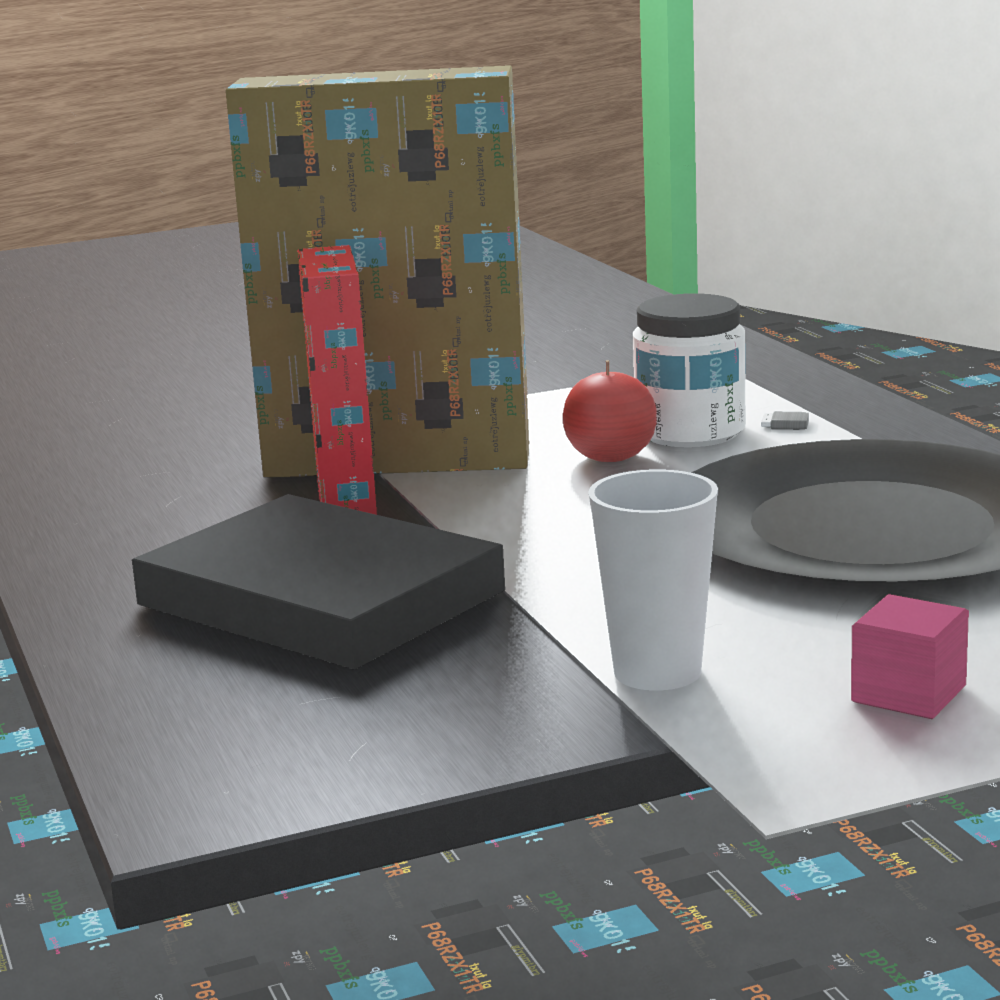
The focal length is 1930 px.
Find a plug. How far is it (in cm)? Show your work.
Position in the image: (786, 420)
Edges: (762, 420), (808, 420)
Span in the image = 808 - 762 = 46 px
Physical span ≈ 3.4 cm
Distance from the camera = focal length * physical span / span in the image = 1930 * 3.4 / 46 = 142.7 cm
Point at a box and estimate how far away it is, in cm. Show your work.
Position in the image: (412, 251)
Edges: (368, 72), (387, 472)
Span in the image = sqrt((387 - 368)^2 + (472 - 72)^2) = 400 px
Physical span ≈ 27.6 cm
Distance from the camera = focal length * physical span / span in the image = 1930 * 27.6 / 400 = 133.2 cm
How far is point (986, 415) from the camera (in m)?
4.196
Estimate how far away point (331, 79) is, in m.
1.297
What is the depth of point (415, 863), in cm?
251.7
